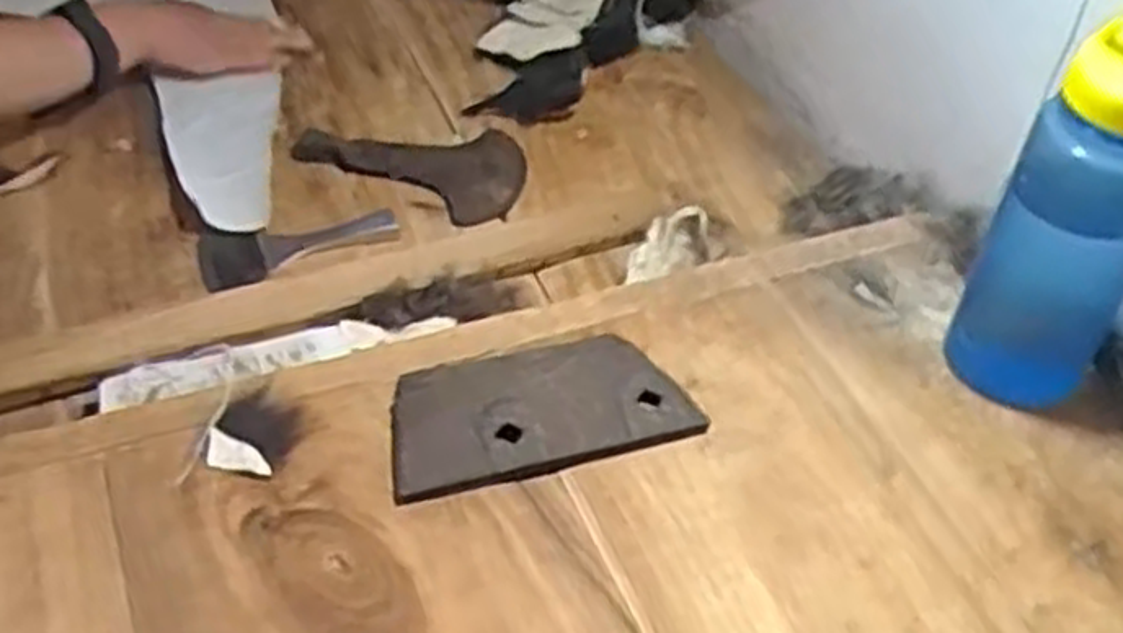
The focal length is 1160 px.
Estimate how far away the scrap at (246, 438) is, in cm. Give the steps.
Opposite edges: (206, 432), (302, 432)
True size ≈ 5.3 cm
Size in pixels = 302 − 206 = 96 px
Depth = focal length × true size / size in pixels = 1160 × 5.3 / 96 = 64.0 cm
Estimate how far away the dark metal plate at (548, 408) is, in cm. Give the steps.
Opposite edges: (391, 470), (698, 406)
True size ≈ 18.0 cm
Size in pixels = √((698 − 391)² + (470 − 406)²) = 314 px
Depth = focal length × true size / size in pixels = 1160 × 18.0 / 314 = 66.5 cm
